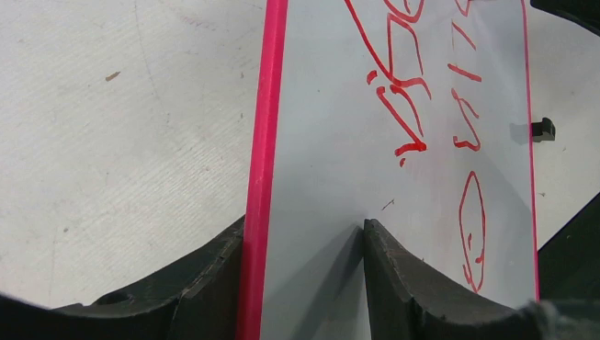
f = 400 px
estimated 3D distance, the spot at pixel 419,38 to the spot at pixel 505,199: 15 cm
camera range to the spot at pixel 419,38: 20 cm
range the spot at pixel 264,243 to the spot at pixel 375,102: 8 cm
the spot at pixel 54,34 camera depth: 32 cm
